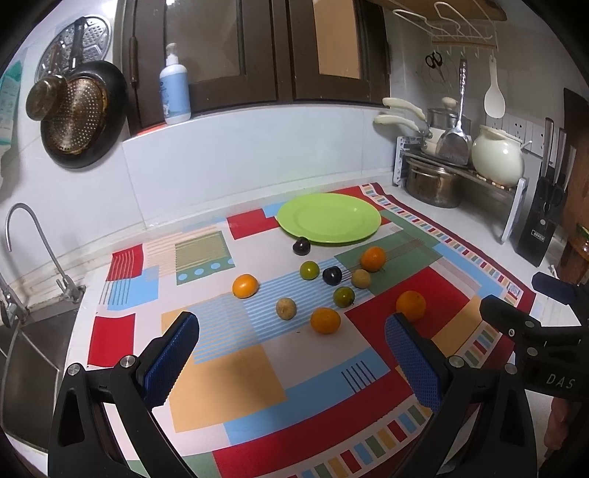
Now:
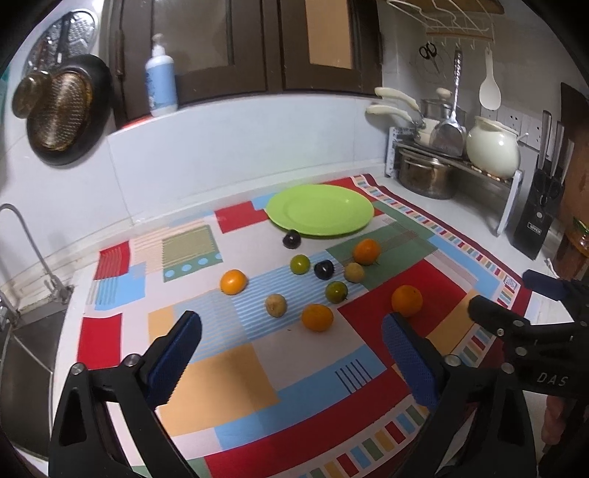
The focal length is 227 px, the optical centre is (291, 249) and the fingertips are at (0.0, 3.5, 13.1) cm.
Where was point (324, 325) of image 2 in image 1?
[332, 328]
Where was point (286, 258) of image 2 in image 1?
[296, 264]
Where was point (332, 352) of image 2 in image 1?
[339, 354]
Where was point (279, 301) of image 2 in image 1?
[289, 305]
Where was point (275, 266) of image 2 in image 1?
[285, 271]
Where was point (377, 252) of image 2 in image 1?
[384, 259]
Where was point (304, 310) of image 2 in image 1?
[313, 313]
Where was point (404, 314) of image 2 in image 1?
[408, 318]
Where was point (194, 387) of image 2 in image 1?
[205, 385]
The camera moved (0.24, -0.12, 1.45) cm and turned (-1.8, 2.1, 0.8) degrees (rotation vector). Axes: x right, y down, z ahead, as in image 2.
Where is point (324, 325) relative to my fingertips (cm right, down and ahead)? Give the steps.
Match in image 1: (332, 328)
Lens distortion: small
Without the rotation = (332, 328) rotated by (1.8, -2.1, -0.8) degrees = (324, 319)
Disparity in y = 319 - 325 = -6 px, too small to triangulate
Estimated depth ≈ 23.3 cm
Right of the camera ≈ 3.6 cm
Down from the camera ≈ 8.3 cm
Offset = (right, down, depth) - fingertips = (3.6, 8.3, 23.3) - (0.0, 3.5, 13.1) = (3.6, 4.8, 10.2) cm
Between the fingers? no
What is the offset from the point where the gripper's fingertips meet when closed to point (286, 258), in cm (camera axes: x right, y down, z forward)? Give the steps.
Match in image 1: (296, 264)
Lens distortion: small
Without the rotation = (296, 264) rotated by (1.8, -2.1, -0.8) degrees = (288, 257)
Disparity in x = 288 - 286 = 2 px, too small to triangulate
Estimated depth ≈ 35.1 cm
Right of the camera = (x - centre x) * depth / focal length = (286 - 291) * 35.1 / 227 = -0.8 cm
Down from the camera = (y - centre y) * depth / focal length = (258 - 249) * 35.1 / 227 = 1.4 cm
Offset = (right, down, depth) - fingertips = (-0.8, 1.4, 35.1) - (0.0, 3.5, 13.1) = (-0.8, -2.1, 22.0) cm
Between the fingers? no
